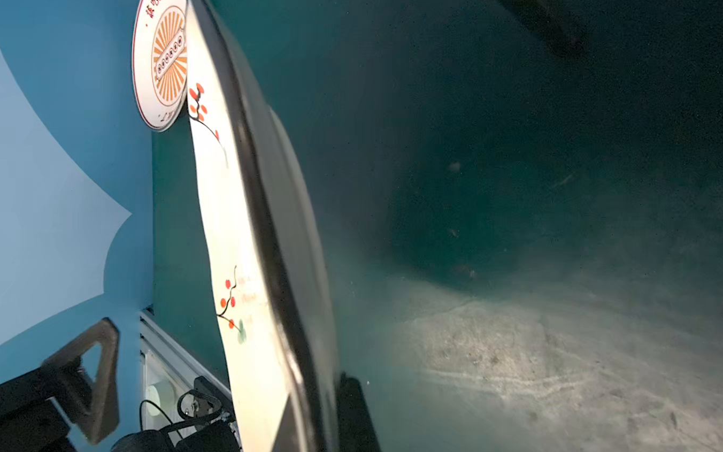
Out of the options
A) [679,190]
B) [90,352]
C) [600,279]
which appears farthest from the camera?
[90,352]

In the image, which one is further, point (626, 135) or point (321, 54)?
point (321, 54)

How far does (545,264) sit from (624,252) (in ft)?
0.111

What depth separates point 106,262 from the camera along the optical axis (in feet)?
1.770

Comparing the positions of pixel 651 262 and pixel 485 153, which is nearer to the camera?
pixel 651 262

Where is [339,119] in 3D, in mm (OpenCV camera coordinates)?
(-19, -83, 290)

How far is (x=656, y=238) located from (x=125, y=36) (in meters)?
0.658

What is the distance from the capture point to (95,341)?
0.211 m

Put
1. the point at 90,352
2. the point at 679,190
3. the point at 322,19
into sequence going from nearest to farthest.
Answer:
1. the point at 679,190
2. the point at 90,352
3. the point at 322,19

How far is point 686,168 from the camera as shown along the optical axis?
18.0 centimetres

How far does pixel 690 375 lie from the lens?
18.8 cm

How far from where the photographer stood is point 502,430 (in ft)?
0.787

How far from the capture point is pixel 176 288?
1.663 feet

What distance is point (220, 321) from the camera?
0.539 ft

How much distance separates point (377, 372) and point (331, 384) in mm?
225

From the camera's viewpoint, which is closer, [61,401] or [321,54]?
[61,401]

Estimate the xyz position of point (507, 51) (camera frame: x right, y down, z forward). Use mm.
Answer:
(81, -94, 215)

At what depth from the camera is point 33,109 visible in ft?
1.414

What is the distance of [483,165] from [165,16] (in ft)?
1.543

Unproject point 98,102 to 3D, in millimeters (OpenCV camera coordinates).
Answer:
(-405, -177, 489)

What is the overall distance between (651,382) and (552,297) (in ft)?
0.162

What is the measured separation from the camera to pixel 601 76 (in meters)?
0.192

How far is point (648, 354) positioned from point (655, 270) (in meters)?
0.038
